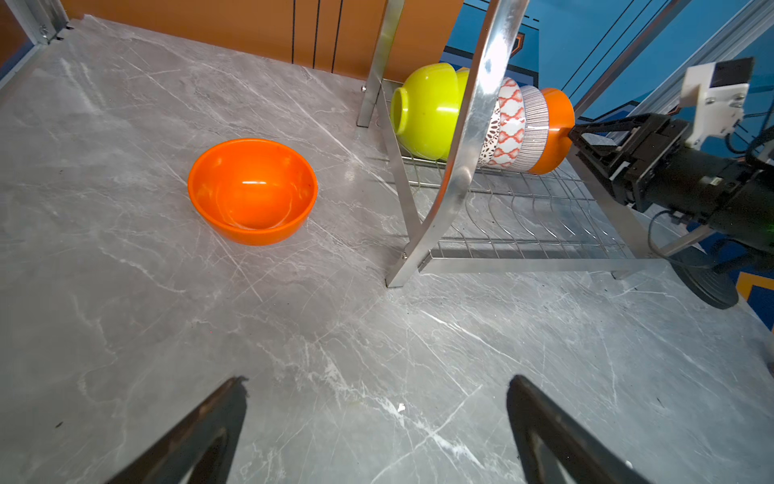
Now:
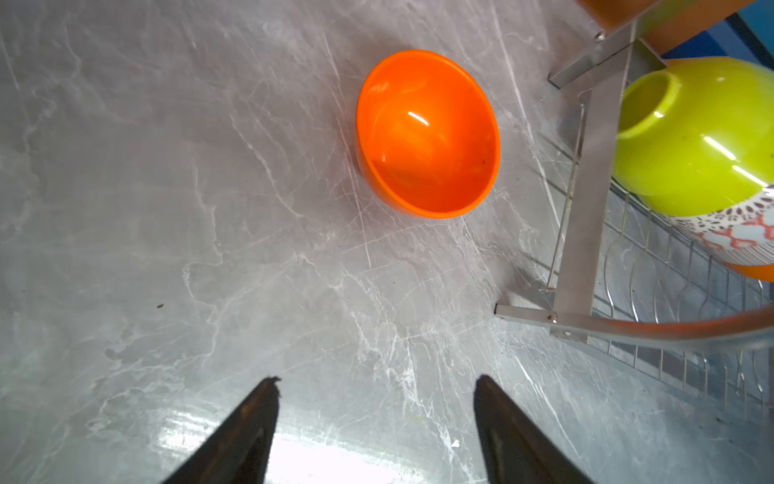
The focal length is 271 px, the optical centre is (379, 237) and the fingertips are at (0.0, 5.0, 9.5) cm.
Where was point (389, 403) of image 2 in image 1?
[322, 402]
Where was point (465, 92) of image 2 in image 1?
[275, 151]
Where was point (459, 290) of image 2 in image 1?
[349, 284]
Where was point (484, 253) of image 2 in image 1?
[358, 249]
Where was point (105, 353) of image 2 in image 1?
out of view
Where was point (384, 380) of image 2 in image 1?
[309, 385]
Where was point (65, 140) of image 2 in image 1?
out of view
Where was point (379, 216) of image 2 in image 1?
[257, 261]
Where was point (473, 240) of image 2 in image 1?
[345, 244]
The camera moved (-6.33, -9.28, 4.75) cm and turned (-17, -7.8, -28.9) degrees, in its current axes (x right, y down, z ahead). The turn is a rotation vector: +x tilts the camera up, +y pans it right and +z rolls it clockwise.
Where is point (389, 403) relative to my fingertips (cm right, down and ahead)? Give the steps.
Same point in image 1: (322, 402)
Lens distortion: small
With the camera's turn undone = (322, 402) rotated by (17, 7.8, 28.9) degrees = (318, 274)
Parallax in y = 274 - 403 = -129 px
Pixels from centre = 274 - 237 = 37 px
Depth = (focal length · move down - pixels from centre · move ahead) / parallax = (271 · (-9.28) - 37 · 4.75) / (-129) = (-2514.88 - 175.75) / (-129) = -2690.63 / (-129) = 20.9 cm
Right of the camera ≈ 0.8 cm
Down from the camera ≈ 12.0 cm
From the fingertips = (right, down, depth) - fingertips = (0.8, 12.0, 20.9) - (0.0, 5.0, 9.5) = (0.8, 7.0, 11.4) cm
Would the fingertips close on that exact spot? no
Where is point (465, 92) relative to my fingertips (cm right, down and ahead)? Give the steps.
Same point in image 1: (275, 151)
Lens distortion: small
With the camera's turn undone = (275, 151) rotated by (17, 7.8, 28.9) degrees = (383, 19)
Parallax in x = 383 - 465 = -82 px
Pixels from centre = 383 - 379 = 4 px
Depth = (focal length · move right - pixels from centre · move ahead) / parallax = (271 · (-6.33) - 4 · 4.75) / (-82) = (-1715.43 - 19) / (-82) = -1734.43 / (-82) = 21.2 cm
Right of the camera ≈ 6.8 cm
Down from the camera ≈ -10.6 cm
From the fingertips = (right, down, depth) - fingertips = (6.8, -10.6, 21.2) - (0.0, 5.0, 9.5) = (6.8, -15.6, 11.7) cm
Would the fingertips close on that exact spot? no
